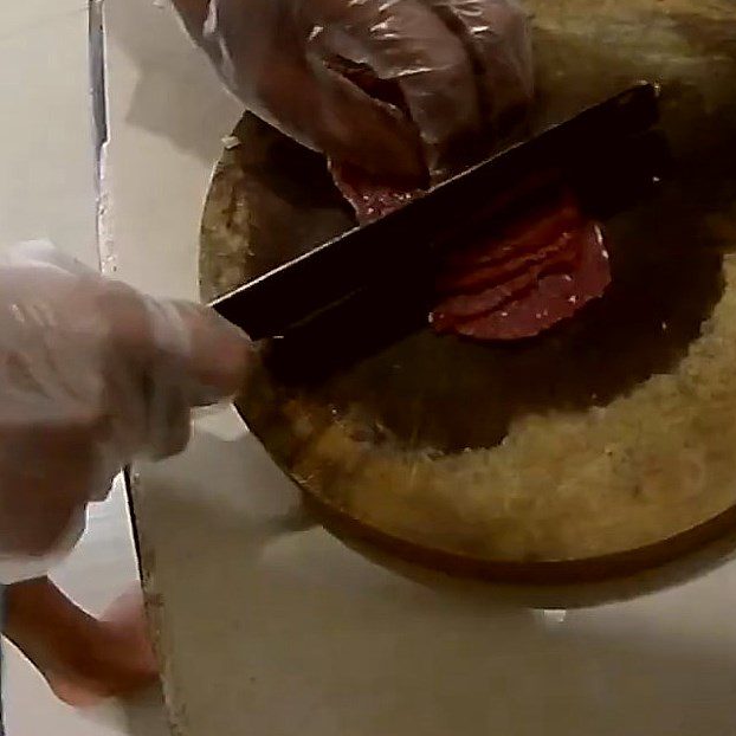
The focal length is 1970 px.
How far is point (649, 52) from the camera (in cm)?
89.7
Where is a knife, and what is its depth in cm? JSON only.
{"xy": [432, 218], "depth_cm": 83.0}
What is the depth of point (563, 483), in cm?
78.6
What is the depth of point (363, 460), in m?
0.797
